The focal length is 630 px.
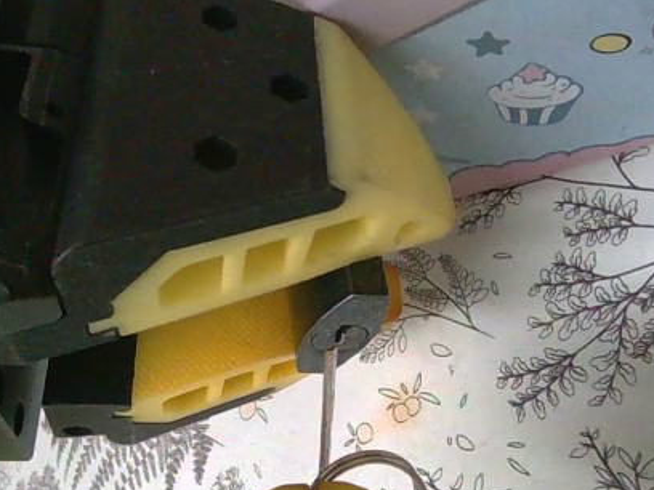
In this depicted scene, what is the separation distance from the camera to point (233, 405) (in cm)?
13.6

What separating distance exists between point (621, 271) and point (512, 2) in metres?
0.060

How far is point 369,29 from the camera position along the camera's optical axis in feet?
0.358

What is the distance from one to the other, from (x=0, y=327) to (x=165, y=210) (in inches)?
1.04

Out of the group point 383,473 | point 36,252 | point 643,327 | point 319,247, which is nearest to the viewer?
point 36,252

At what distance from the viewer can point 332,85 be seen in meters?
0.092

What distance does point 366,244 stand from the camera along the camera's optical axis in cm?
10.0

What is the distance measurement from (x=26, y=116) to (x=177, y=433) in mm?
165

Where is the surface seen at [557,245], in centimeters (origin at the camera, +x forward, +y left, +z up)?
(14.3, -5.2, 0.0)

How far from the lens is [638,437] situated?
0.116 metres

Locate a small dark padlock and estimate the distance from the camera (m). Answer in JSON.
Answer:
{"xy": [342, 332], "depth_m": 0.113}

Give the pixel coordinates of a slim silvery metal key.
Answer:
[326, 401]

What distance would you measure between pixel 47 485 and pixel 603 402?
0.266 meters

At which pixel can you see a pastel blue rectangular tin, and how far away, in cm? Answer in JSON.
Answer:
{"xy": [590, 72], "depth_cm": 11.5}

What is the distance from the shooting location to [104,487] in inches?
9.85

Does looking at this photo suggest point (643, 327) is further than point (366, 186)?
Yes

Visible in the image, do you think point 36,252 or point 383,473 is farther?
point 383,473

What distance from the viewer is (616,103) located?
122 mm

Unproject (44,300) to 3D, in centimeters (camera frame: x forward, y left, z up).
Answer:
(7.5, 3.5, -0.7)

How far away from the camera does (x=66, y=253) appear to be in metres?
0.071
